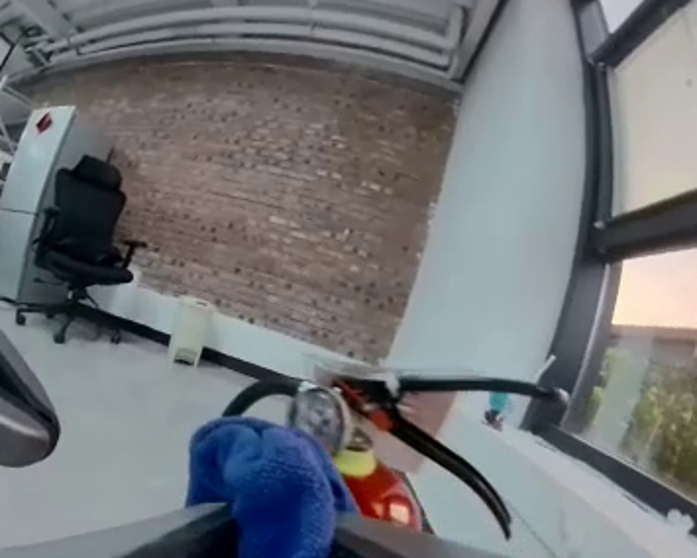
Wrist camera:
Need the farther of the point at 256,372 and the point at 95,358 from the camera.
The point at 256,372.
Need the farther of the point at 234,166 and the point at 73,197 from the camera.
The point at 234,166.
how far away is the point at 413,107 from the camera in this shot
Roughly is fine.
2.3 m.
